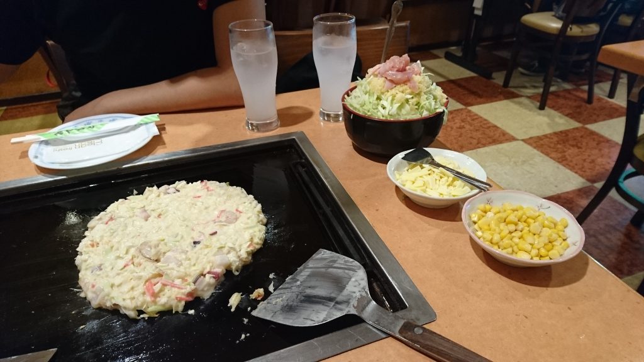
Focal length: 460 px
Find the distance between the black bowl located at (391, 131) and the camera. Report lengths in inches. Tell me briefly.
I'd say 23.0 in.
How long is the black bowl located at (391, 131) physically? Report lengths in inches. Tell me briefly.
I'd guess 4.8 in.
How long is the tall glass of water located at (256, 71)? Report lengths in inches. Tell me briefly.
close to 6.3 in
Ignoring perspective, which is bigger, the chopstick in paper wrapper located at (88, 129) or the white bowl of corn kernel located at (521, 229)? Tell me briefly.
The chopstick in paper wrapper, at its longest.
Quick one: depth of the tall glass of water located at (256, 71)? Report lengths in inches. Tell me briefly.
I'd estimate 25.8 in.
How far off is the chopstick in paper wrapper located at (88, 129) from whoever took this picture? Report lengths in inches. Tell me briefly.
26.0 in.
